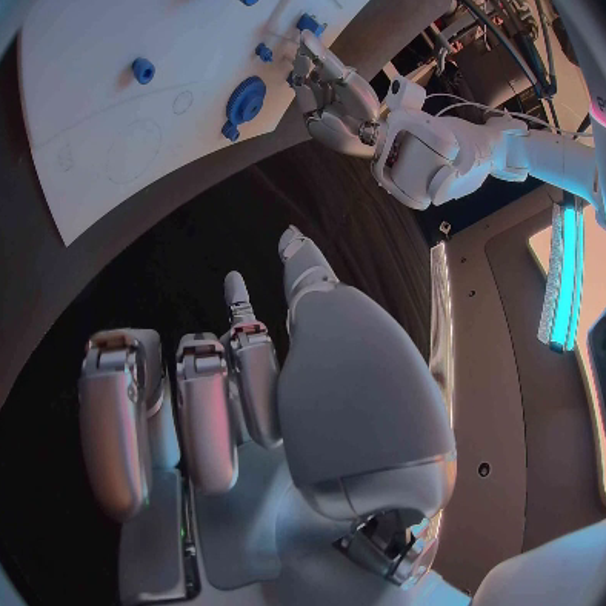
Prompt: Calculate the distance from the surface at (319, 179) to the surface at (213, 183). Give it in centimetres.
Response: 93

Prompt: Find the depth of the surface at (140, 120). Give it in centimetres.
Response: 12

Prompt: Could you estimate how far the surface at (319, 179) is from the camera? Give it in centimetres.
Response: 115

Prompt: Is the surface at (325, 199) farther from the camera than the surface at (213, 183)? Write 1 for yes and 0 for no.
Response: 1

